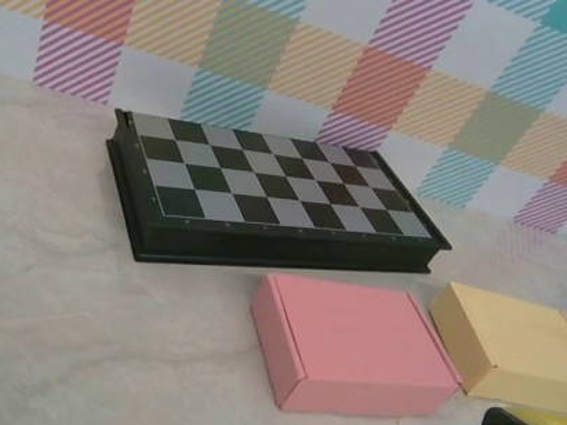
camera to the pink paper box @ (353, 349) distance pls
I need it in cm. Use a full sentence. The z-distance from the camera to the pink paper box @ (353, 349) is 42.5cm.
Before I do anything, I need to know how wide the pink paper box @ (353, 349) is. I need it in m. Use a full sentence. A grasp on the pink paper box @ (353, 349) requires a jaw opening of about 0.111m.
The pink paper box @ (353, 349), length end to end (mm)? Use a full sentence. The overall length of the pink paper box @ (353, 349) works out to 159mm.
